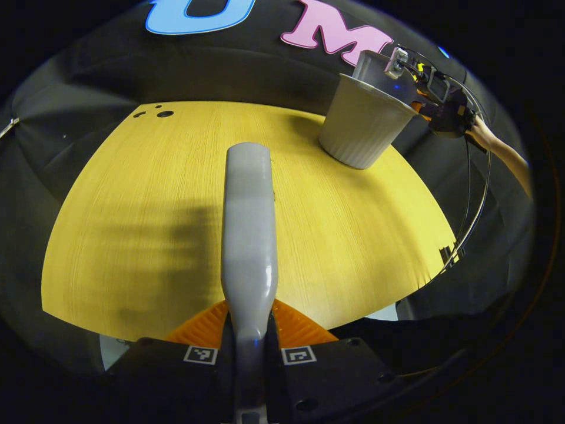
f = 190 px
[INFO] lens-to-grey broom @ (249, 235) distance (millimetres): 110
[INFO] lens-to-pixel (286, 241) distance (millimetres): 275
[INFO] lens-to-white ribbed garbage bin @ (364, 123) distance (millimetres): 346
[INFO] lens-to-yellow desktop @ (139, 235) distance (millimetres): 205
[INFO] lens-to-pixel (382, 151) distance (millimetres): 422
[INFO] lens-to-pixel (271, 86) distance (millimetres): 481
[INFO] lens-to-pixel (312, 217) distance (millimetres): 319
